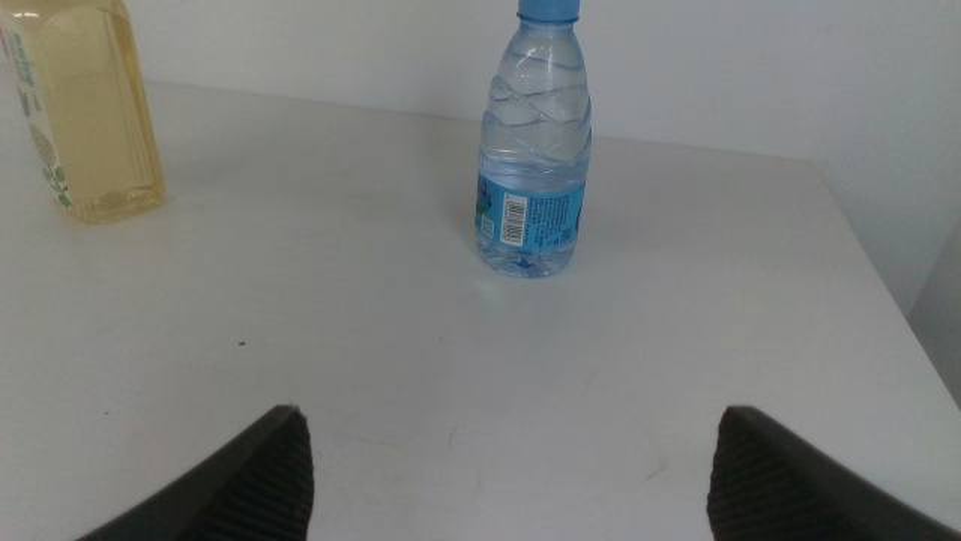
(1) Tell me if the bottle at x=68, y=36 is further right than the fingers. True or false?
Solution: False.
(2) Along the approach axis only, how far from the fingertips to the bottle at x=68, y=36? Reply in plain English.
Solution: 29.8cm more.
